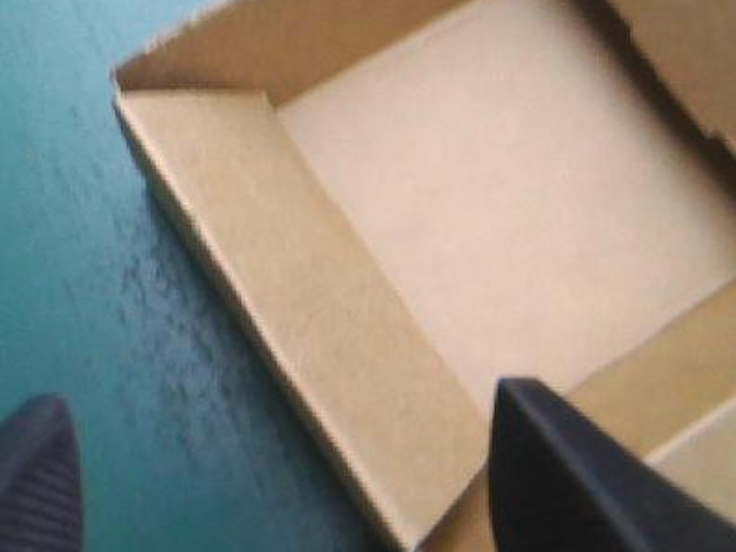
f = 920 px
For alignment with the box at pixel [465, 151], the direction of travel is right.
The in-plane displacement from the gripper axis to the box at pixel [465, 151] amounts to 88 millimetres right and 52 millimetres down.
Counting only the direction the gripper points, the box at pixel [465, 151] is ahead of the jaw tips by 304 millimetres.
